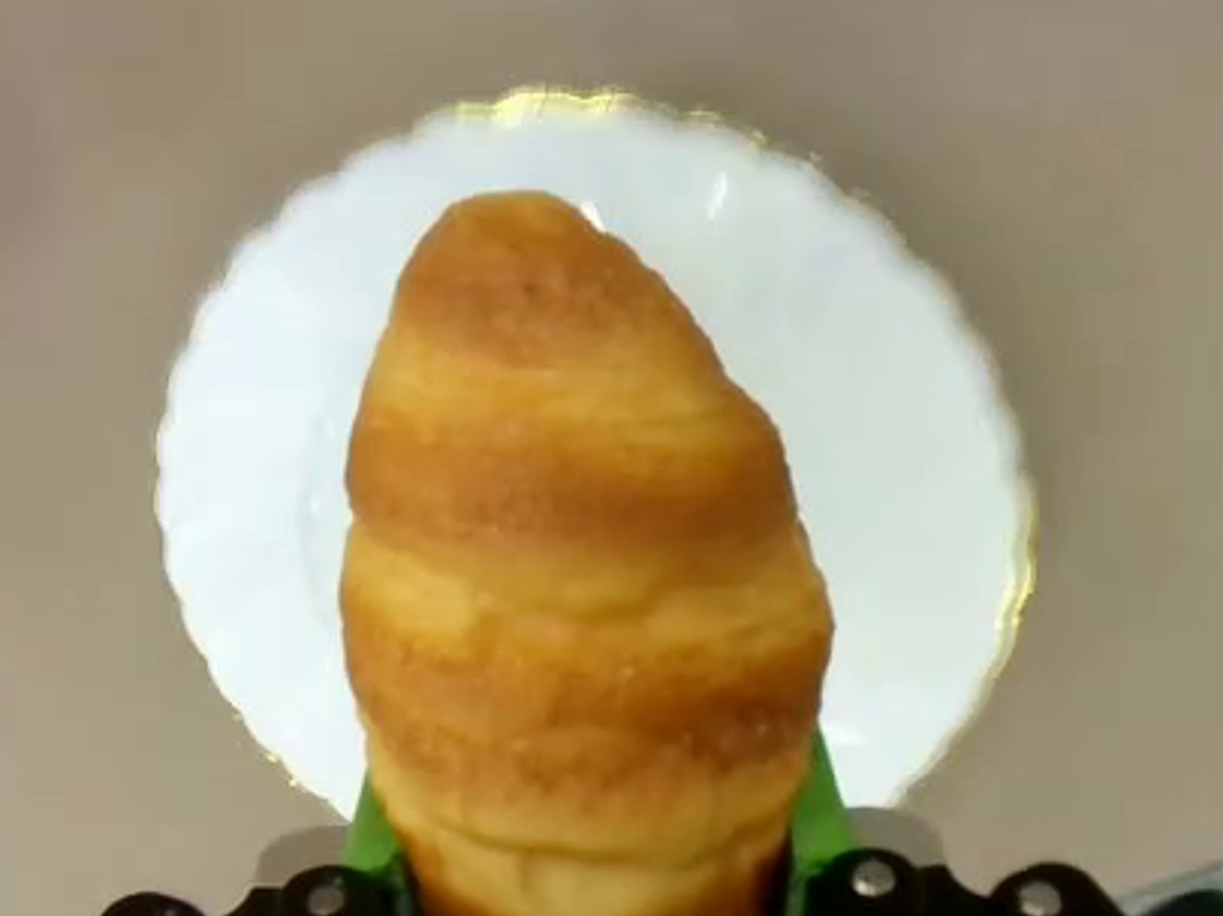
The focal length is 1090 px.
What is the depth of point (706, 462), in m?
0.103
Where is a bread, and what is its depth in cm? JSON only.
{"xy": [582, 595], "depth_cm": 10.1}
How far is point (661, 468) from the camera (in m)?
0.102
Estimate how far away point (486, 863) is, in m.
0.106
